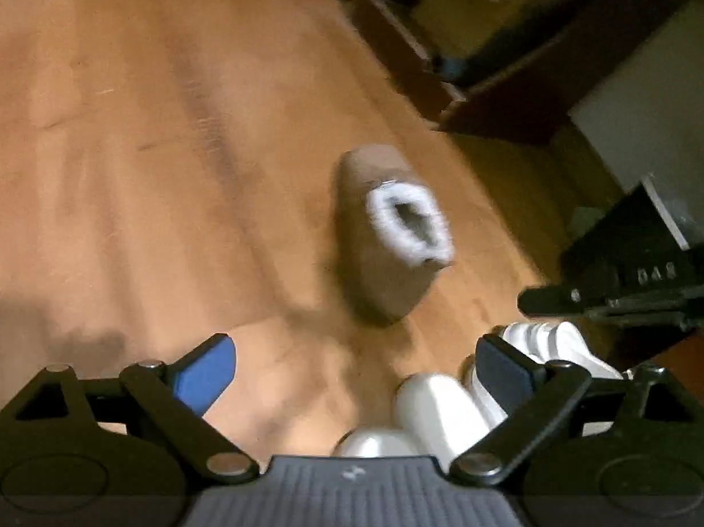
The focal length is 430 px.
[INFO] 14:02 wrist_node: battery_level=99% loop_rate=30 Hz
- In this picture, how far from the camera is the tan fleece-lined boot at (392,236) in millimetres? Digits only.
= 390
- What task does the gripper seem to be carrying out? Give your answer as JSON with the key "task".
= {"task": "reaching for footwear on the floor"}
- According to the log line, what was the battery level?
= The battery level was 99%.
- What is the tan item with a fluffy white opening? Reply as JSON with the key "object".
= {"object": "slipper"}
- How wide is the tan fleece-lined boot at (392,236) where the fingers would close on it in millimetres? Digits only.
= 120
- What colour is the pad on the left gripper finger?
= Blue
